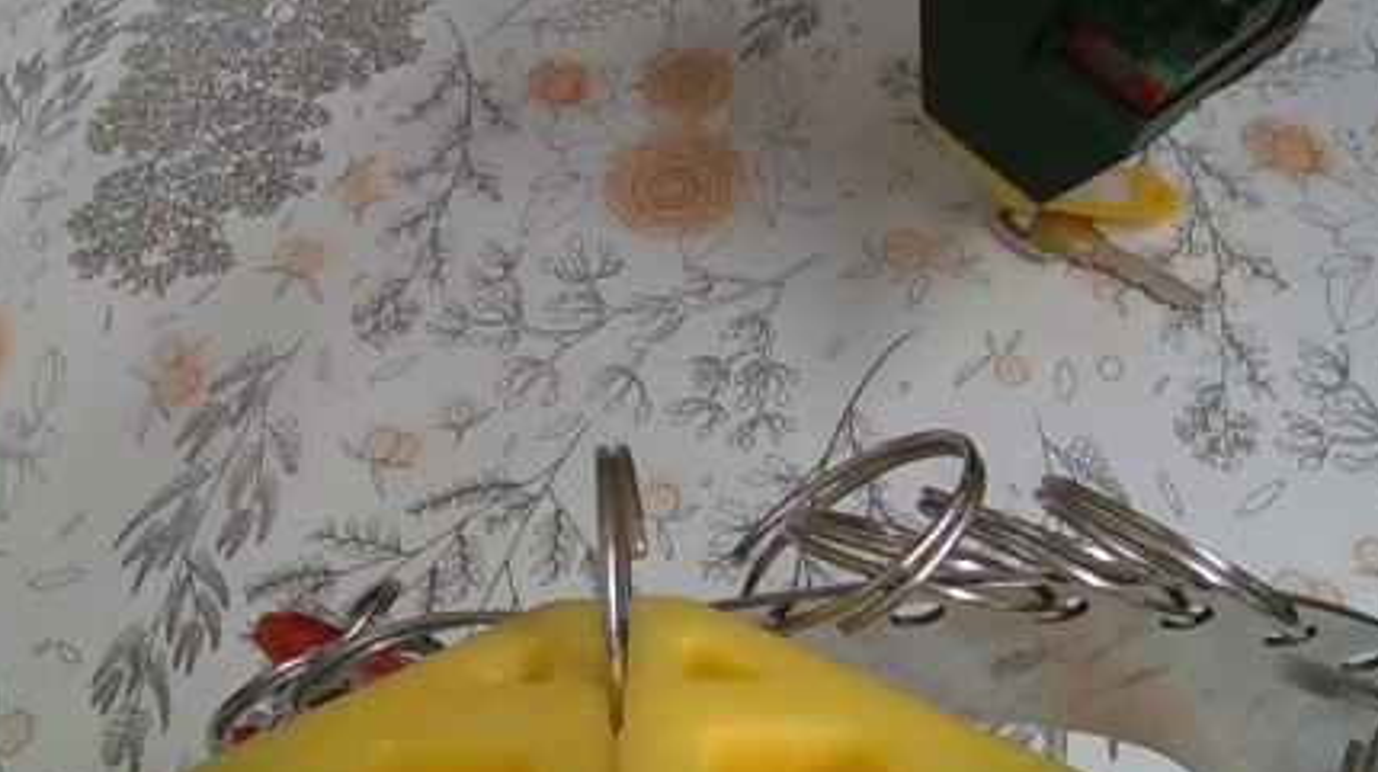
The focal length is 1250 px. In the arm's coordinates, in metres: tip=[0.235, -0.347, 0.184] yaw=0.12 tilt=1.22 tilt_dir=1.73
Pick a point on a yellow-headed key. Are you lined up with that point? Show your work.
Yellow-headed key: at (1126, 261)
Going straight down, the gripper lands: below the picture
Offset right in the picture ≈ 0.110 m
Offset up in the picture ≈ 0.164 m
Picture right, in the arm's axes = (cos(yaw), sin(yaw)) = (cos(0.12), sin(0.12)) = (0.993, 0.120)
Picture up, in the arm's axes = (-sin(yaw), cos(yaw)) = (-0.120, 0.993)
Move = offset right × picture right + offset up × picture up = 0.110 × (0.993, 0.120) + 0.164 × (-0.120, 0.993) = (0.090, 0.176) m
Goal = tip + move = (0.235, -0.347) + (0.090, 0.176) = (0.325, -0.171) m
Length of the move = √(0.090² + 0.176²) = 0.198 m
Lined up (within 0.02 m)? 0.198 ≥ 0.02, so no
